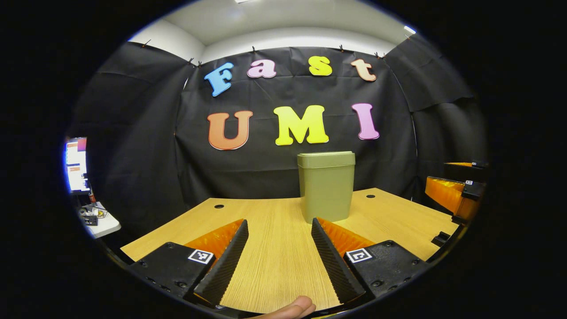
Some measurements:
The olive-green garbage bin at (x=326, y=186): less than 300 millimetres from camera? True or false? False.
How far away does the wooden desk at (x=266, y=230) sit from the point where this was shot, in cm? 42.8 centimetres or so.
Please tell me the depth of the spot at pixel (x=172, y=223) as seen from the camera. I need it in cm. Close to 38.4 centimetres.
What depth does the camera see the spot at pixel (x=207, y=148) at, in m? 0.780 metres, roughly.
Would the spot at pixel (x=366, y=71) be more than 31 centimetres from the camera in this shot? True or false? True.
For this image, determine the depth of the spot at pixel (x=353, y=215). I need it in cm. I'd say 46.4 centimetres.
